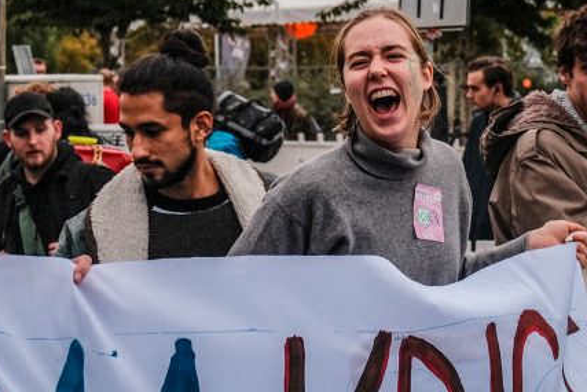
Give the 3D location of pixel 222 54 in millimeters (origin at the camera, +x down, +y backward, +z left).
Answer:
(-4058, -33778, 2050)

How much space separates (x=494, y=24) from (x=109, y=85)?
9362mm

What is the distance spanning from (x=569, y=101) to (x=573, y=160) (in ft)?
0.82

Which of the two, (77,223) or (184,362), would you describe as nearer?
(184,362)

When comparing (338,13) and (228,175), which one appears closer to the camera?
(228,175)

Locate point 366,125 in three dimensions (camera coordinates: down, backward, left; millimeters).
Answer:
(-175, -2942, -181)

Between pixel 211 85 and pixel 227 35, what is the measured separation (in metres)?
25.9

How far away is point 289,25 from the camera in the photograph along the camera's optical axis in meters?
32.4

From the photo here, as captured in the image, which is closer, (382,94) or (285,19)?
(382,94)

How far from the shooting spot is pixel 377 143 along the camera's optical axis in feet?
9.57

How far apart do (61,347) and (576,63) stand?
6.97 ft

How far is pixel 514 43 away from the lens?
24822 millimetres

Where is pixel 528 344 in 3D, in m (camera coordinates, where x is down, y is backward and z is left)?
(0.37, -2.95, -0.58)

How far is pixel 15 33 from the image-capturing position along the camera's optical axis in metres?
32.6

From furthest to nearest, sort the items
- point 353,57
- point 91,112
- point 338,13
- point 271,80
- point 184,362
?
point 271,80 → point 338,13 → point 91,112 → point 353,57 → point 184,362

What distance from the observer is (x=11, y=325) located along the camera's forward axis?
2.46 m

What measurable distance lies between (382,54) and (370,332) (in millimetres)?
735

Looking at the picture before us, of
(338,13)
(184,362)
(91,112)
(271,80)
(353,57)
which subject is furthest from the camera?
(271,80)

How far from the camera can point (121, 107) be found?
11.2 feet

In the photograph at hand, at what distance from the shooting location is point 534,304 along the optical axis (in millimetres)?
2997

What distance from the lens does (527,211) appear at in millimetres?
3658

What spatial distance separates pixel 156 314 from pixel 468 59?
19874 mm

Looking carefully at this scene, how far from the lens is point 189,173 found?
3350mm
